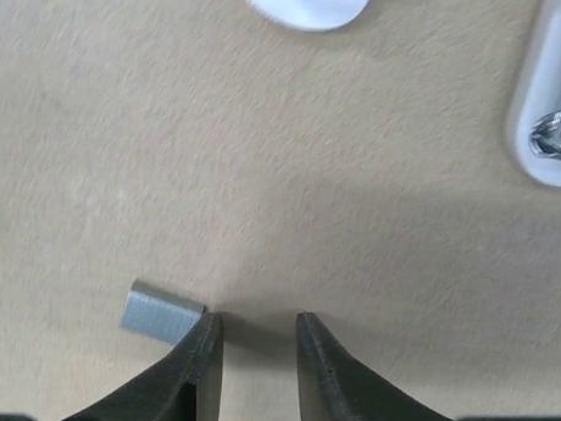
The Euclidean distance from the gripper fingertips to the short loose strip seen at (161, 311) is 0.03 m.
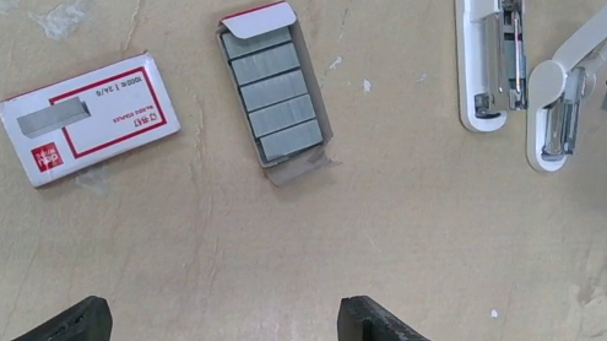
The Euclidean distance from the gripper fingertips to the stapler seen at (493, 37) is 0.23 m.
